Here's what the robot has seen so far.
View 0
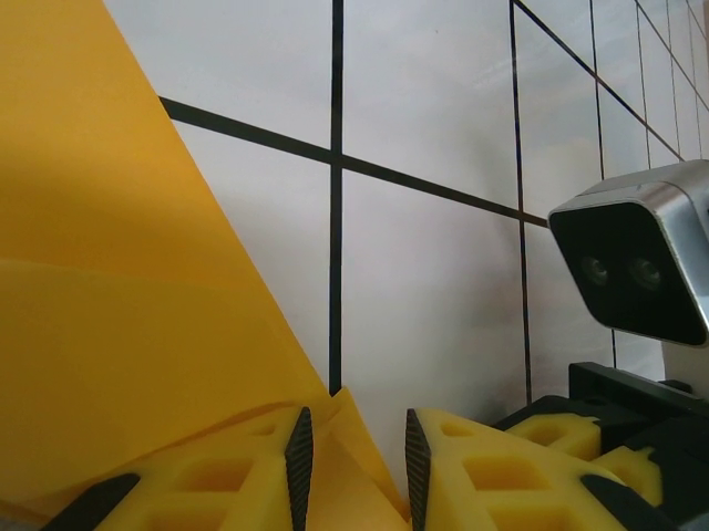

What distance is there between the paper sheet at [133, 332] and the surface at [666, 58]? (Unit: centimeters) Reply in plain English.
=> Roughly 49 cm in a straight line.
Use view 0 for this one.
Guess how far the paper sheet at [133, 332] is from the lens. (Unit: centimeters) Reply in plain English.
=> 7 cm, roughly.
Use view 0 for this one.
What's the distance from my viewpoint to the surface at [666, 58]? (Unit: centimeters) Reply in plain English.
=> About 39 cm from the camera.
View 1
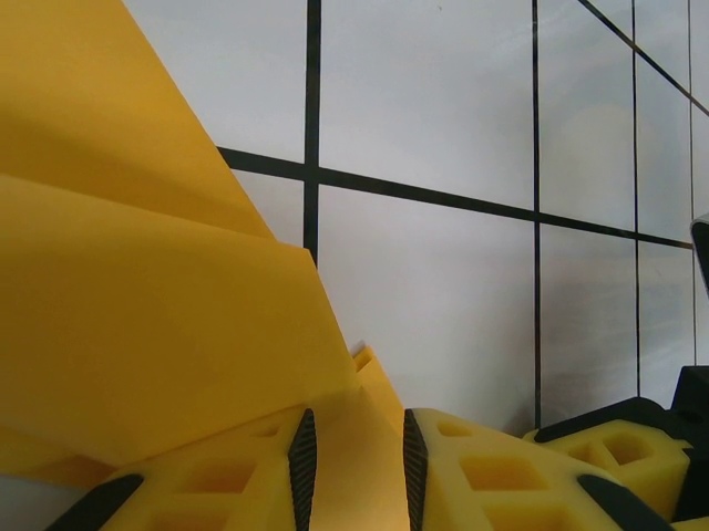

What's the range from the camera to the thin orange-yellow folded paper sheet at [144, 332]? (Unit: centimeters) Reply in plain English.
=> 7 cm, roughly.
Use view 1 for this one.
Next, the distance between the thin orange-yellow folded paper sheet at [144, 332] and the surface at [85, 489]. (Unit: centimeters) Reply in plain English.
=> Around 3 cm, point to point.
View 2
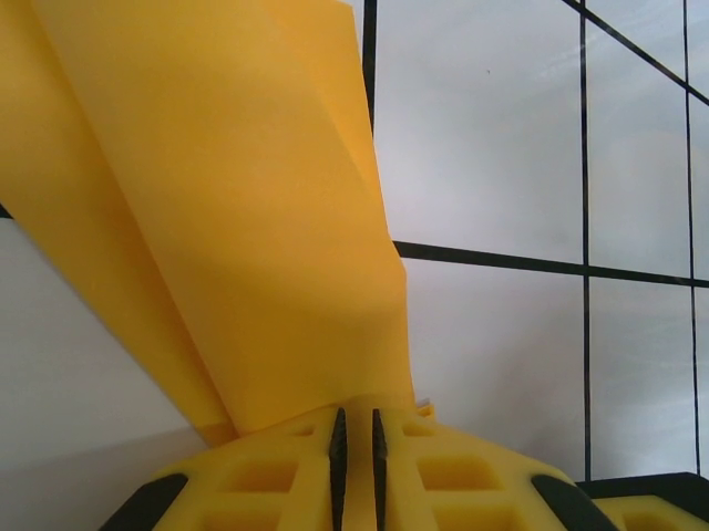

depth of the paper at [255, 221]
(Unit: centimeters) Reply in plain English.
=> That's 8 cm.
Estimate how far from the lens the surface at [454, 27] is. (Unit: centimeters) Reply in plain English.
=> 13 cm, roughly.
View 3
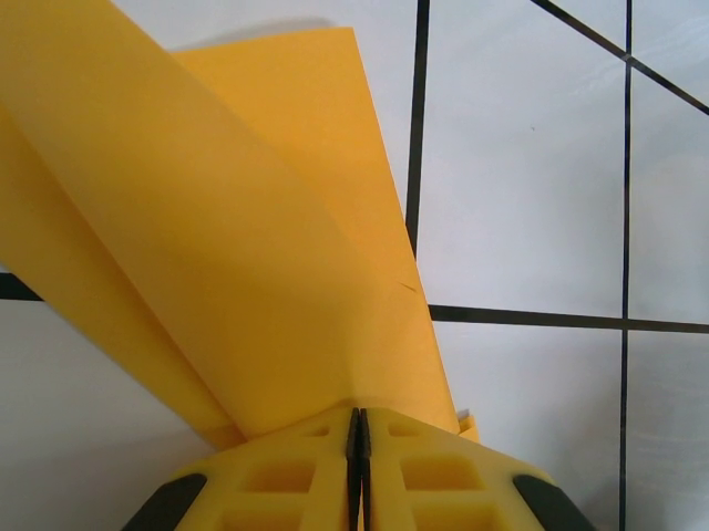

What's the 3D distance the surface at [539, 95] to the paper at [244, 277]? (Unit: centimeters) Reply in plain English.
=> Looks like 11 cm.
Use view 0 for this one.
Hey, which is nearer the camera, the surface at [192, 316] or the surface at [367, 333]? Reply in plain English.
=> The surface at [192, 316] is the nearer one.
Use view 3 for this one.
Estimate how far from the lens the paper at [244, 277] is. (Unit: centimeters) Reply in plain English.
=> Depth: 8 cm.
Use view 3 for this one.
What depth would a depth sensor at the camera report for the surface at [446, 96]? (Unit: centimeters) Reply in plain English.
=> 11 cm from the camera.
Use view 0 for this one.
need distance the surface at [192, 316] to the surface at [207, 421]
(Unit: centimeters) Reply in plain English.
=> Around 2 cm, point to point.
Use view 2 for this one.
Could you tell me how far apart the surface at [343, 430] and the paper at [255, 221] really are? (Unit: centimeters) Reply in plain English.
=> Around 4 cm, point to point.
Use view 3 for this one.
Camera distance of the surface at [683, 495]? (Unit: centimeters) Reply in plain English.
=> The camera is 17 cm from the surface at [683, 495].
